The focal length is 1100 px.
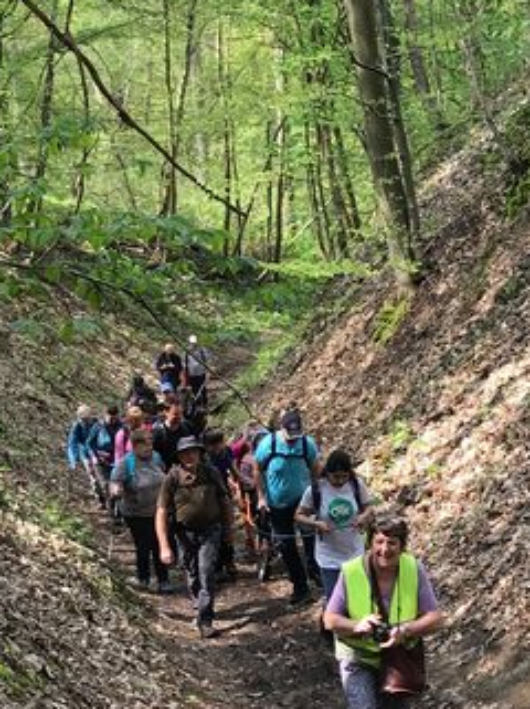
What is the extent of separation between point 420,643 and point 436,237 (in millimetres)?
10999

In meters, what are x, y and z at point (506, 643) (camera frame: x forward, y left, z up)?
(8.93, -1.88, -2.26)

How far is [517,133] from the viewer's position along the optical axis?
17.7m

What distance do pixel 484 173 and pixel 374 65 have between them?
409cm

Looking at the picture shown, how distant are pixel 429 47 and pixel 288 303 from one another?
17.8 m

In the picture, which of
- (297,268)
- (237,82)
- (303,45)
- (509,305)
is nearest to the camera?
(509,305)

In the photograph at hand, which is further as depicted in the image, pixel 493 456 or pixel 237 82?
pixel 237 82

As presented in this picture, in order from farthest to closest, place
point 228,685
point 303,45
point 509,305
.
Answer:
point 303,45 → point 509,305 → point 228,685

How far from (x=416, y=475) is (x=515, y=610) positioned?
337cm

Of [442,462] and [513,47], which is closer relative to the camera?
[442,462]

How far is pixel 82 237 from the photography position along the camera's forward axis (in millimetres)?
3462

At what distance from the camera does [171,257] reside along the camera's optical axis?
3.84m

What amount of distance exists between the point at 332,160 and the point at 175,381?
822 cm

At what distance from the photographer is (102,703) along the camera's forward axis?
752cm

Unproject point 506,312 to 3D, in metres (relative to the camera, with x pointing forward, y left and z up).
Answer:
(13.45, -2.89, 0.51)

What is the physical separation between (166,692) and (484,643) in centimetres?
259

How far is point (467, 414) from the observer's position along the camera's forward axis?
1251 centimetres

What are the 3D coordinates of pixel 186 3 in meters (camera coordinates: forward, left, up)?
(28.48, 2.05, 9.23)

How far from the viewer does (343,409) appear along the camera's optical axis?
16.1 m

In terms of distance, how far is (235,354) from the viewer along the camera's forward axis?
2881 cm

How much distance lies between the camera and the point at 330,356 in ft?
61.3

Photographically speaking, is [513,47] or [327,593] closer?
[327,593]

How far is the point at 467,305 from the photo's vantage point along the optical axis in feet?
48.1
